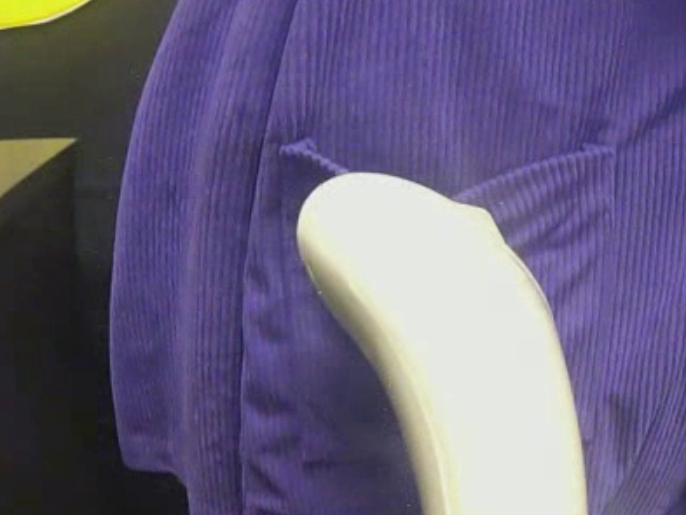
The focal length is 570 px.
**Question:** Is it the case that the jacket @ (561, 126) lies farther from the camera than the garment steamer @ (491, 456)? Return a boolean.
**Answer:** True

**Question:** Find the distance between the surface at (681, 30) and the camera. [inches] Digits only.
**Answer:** 7

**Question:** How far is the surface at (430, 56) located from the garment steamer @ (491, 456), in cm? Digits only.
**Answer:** 15

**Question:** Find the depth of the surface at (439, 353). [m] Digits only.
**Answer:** 0.11

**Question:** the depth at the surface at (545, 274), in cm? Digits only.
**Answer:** 21

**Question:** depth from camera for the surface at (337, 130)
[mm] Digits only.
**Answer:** 189

